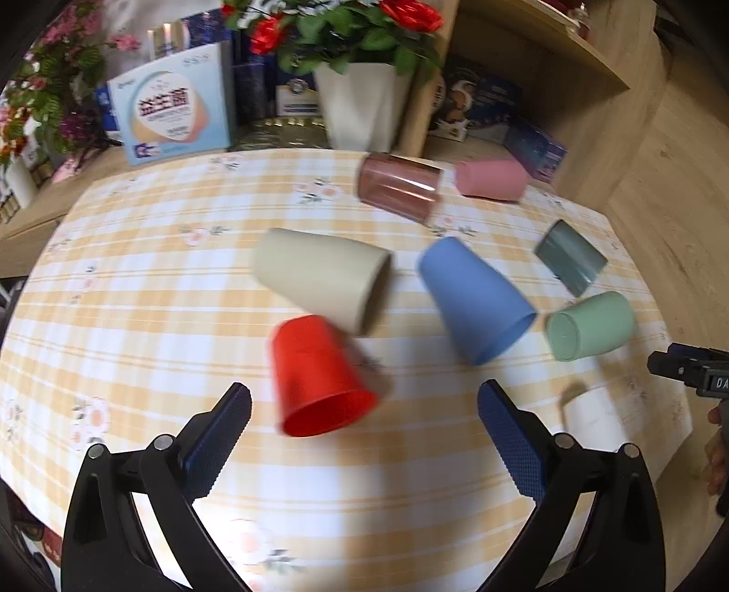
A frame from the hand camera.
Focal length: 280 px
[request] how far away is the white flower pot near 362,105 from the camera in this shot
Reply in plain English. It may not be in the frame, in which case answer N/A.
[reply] About 36.9 centimetres.
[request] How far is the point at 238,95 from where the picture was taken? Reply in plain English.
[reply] The camera is 46.2 centimetres from the point at 238,95.
